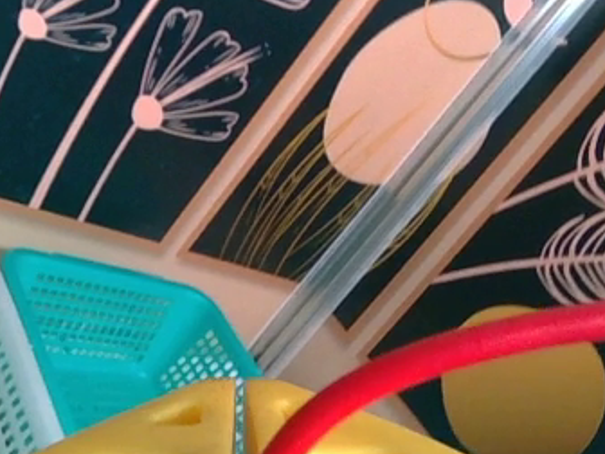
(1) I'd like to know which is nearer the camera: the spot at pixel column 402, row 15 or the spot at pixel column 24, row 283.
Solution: the spot at pixel column 24, row 283
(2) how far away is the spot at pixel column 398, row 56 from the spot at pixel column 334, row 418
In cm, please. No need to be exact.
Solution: 76cm
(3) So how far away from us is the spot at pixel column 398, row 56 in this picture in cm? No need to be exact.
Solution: 79cm
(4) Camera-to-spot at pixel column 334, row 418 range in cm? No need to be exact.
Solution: 7cm
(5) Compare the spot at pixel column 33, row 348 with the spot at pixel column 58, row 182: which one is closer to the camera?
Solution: the spot at pixel column 33, row 348
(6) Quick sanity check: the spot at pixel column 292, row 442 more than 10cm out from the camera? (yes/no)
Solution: no
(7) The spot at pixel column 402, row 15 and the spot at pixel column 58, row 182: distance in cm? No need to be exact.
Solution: 40cm
